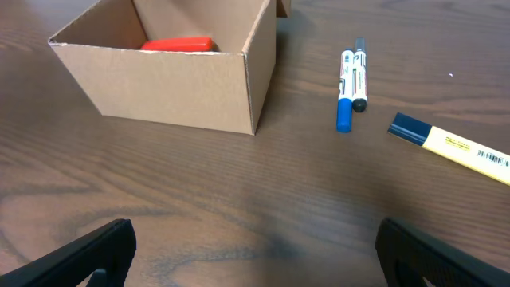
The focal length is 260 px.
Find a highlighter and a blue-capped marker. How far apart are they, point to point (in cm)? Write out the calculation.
Highlighter: pixel (484, 159), depth ≈ 22.4 cm
Blue-capped marker: pixel (344, 114), depth ≈ 26.9 cm
Difference across the image ≈ 11.6 cm
Depth difference = 26.9 − 22.4 = 4.5 cm
Total distance = √(difference across the image² + depth difference²) = √(11.6² + 4.5²) = 12.4 cm
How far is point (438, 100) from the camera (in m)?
0.29
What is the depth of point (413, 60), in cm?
33.7
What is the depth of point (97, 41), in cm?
28.5
